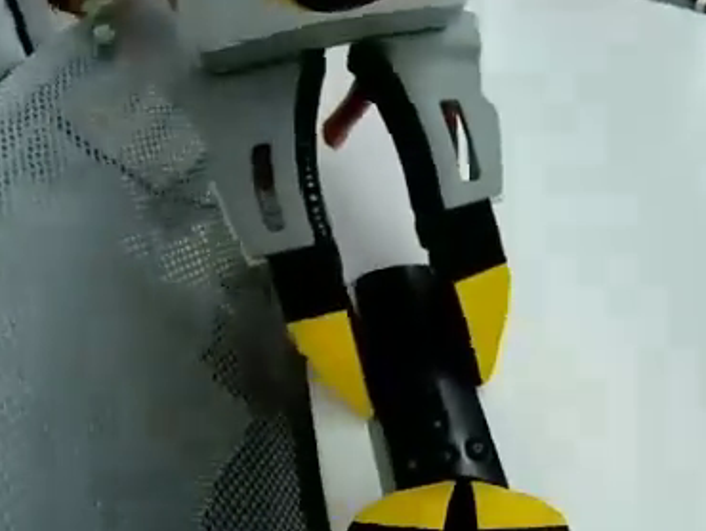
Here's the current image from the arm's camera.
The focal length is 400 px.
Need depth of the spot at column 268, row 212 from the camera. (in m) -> 0.13 meters
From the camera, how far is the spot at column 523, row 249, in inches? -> 8 inches
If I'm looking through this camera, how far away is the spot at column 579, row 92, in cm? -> 29 centimeters
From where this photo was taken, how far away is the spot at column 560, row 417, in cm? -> 14 centimeters
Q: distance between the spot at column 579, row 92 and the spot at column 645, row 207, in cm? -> 15 centimeters
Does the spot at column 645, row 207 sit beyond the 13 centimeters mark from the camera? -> yep
